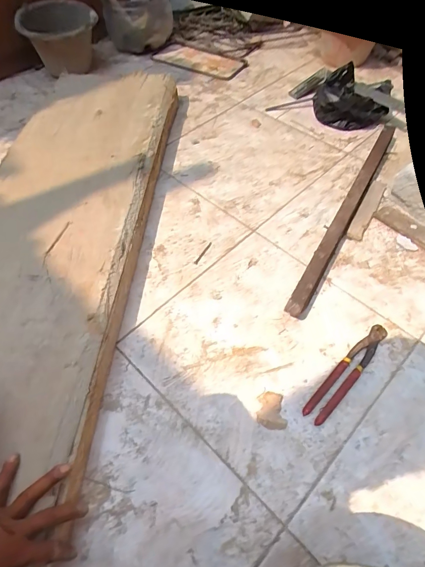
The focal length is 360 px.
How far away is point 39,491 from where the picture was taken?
0.457m

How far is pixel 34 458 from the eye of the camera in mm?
488

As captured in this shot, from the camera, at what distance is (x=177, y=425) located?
583 millimetres

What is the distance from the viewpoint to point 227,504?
1.701 ft

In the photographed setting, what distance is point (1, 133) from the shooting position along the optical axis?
1.047 metres

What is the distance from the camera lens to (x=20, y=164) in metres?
0.825

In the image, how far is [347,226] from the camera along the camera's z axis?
0.791 meters

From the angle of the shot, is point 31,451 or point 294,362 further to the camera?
point 294,362

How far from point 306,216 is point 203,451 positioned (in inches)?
22.29

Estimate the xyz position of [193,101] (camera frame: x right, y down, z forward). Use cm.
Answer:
(-6.0, -57.4, 112.4)

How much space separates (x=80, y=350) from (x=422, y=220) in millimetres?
784

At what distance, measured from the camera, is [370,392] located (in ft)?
1.974

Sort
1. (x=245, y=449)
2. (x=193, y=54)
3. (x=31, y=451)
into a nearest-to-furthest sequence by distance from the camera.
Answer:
1. (x=31, y=451)
2. (x=245, y=449)
3. (x=193, y=54)

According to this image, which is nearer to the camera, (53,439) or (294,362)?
(53,439)

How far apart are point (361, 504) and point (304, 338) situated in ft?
0.878

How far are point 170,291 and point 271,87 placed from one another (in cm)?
87.1

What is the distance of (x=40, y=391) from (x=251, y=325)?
374 mm

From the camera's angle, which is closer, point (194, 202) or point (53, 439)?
point (53, 439)

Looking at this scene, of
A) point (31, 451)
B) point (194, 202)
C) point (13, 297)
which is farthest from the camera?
point (194, 202)

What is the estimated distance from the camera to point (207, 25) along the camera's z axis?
1.407 meters

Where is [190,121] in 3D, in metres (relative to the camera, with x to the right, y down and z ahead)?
(-0.065, -0.488, 1.072)

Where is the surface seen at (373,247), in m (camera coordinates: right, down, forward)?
(0.356, -0.079, 0.786)

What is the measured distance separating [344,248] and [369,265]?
0.065 metres
